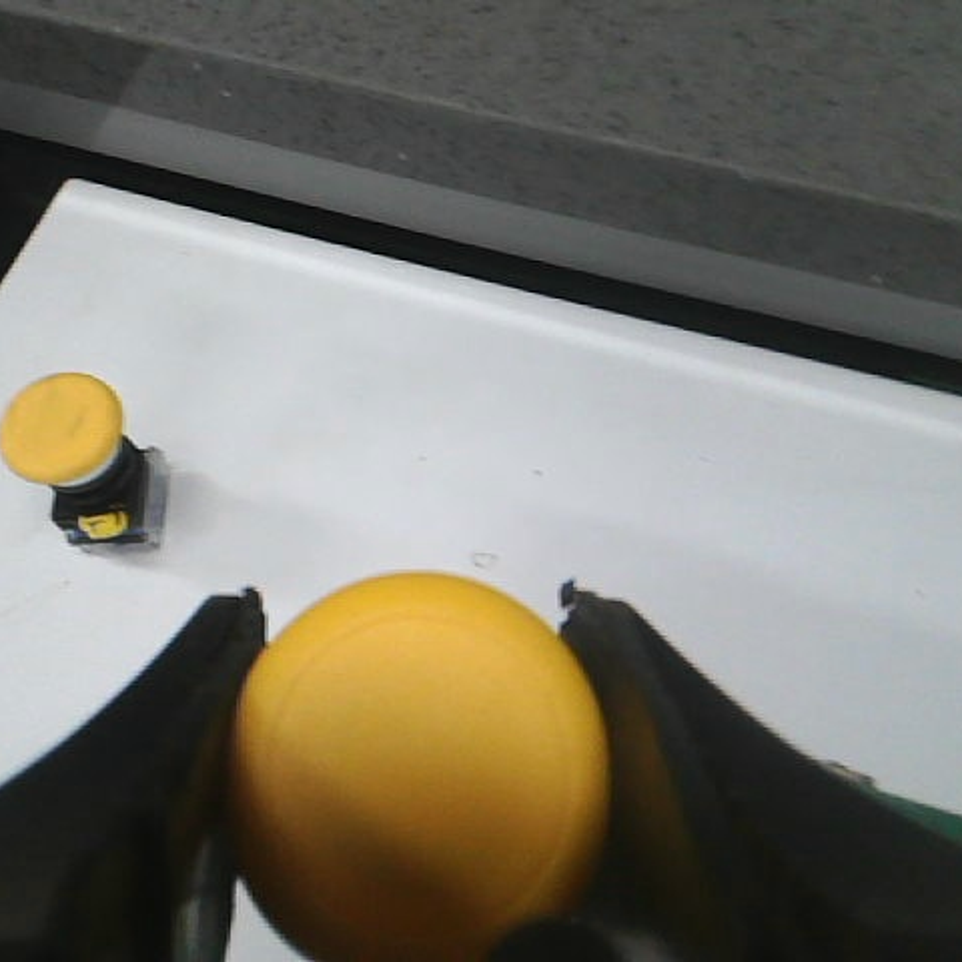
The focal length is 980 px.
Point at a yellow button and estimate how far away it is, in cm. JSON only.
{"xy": [61, 425], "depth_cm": 30.1}
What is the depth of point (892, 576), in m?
0.344
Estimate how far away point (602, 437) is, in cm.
37.3
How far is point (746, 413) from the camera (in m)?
0.375
